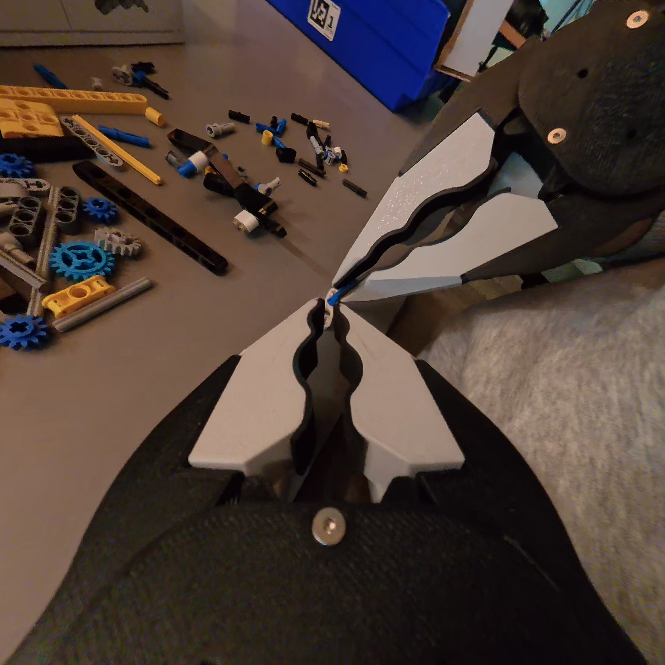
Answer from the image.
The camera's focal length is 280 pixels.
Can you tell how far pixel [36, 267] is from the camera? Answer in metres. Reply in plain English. The estimated depth of pixel [36, 267] from the camera is 0.118 metres.
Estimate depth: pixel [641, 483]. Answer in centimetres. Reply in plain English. The depth of pixel [641, 483] is 9.1 centimetres.
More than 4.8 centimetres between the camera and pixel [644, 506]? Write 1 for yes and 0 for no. 1
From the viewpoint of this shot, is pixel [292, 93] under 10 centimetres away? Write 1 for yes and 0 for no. 0
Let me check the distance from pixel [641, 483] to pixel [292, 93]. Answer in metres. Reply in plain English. The 3D distance between pixel [641, 483] and pixel [292, 93] comes to 0.376 metres.
